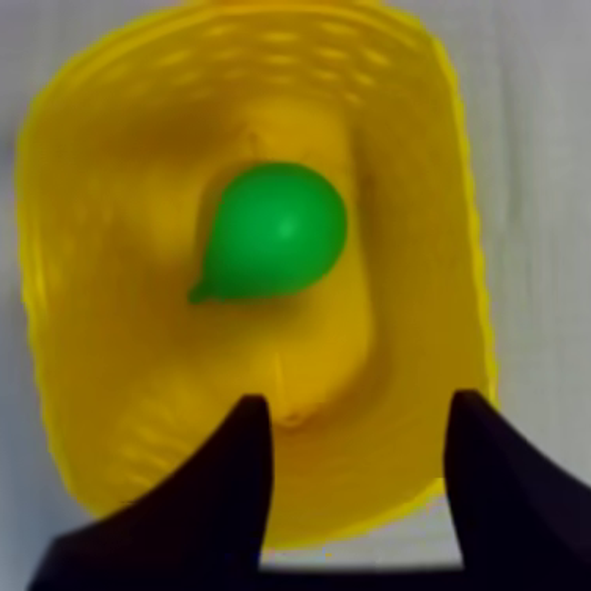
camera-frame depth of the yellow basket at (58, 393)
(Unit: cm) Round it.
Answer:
24 centimetres
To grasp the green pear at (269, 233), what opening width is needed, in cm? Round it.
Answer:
7 centimetres
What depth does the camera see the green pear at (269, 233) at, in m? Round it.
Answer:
0.28 metres
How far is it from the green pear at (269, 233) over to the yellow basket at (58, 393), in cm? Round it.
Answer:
12 centimetres
